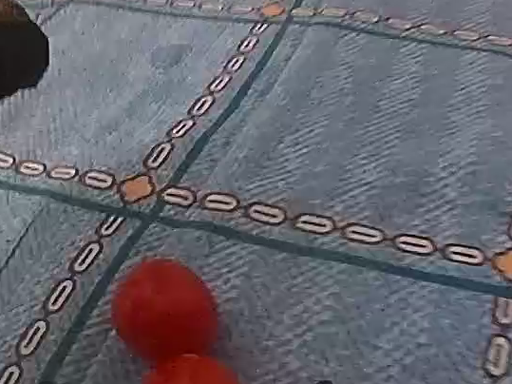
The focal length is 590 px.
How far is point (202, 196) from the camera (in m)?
0.19
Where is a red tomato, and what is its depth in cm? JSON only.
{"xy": [163, 307], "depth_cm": 14.0}
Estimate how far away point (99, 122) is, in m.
0.23
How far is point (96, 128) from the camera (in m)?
0.23
